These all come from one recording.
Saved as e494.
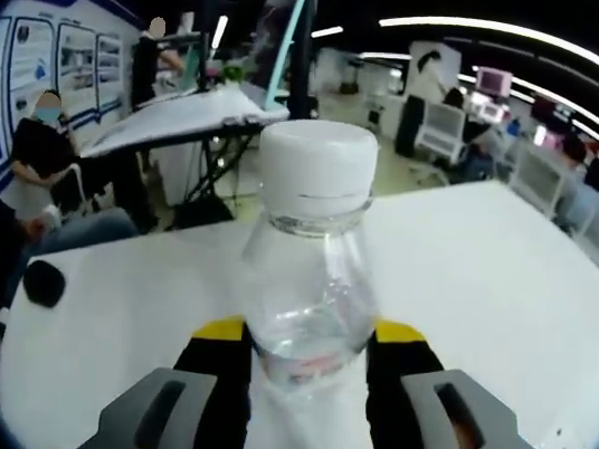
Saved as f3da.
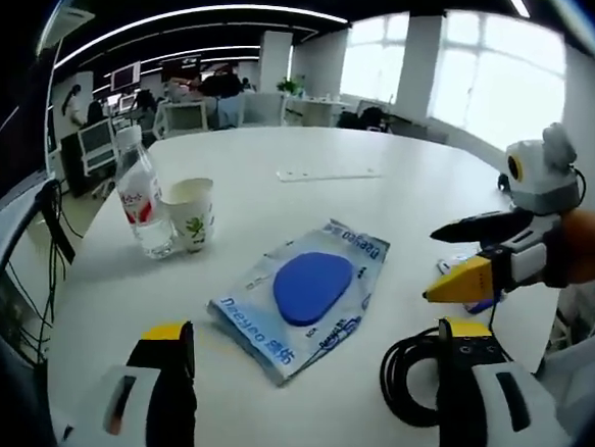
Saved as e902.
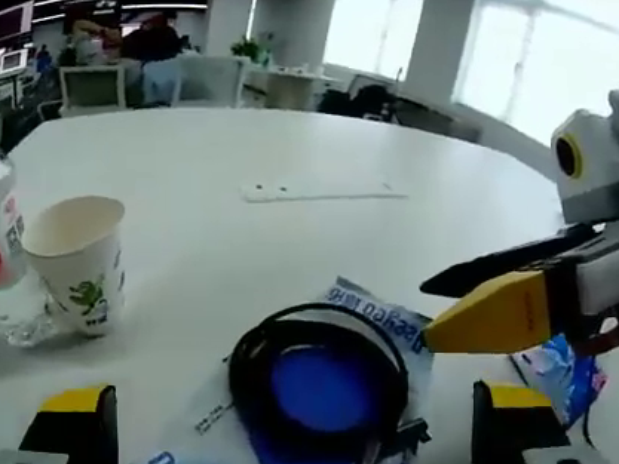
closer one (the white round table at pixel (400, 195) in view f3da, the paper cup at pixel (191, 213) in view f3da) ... paper cup
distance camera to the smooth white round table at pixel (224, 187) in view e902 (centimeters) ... 40.9
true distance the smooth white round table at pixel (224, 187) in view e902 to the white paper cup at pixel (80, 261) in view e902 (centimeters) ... 27.8
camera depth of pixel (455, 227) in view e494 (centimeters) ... 34.4
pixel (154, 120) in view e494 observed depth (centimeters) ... 26.8
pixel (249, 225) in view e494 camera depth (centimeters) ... 32.0
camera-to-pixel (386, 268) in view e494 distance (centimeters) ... 26.6
